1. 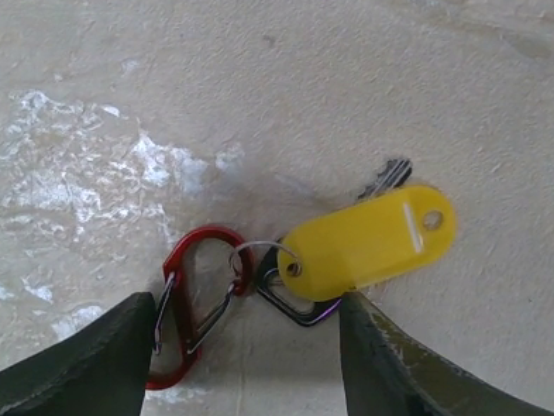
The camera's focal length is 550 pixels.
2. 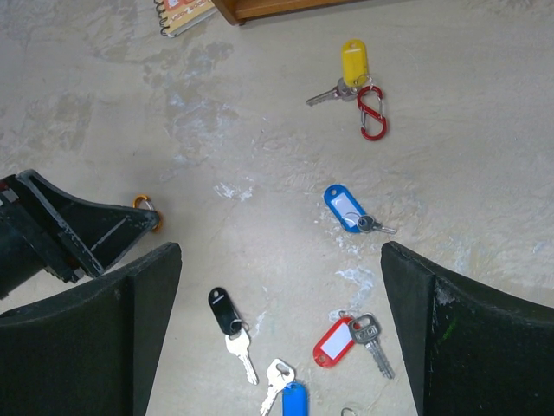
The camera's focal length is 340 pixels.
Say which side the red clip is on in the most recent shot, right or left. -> Right
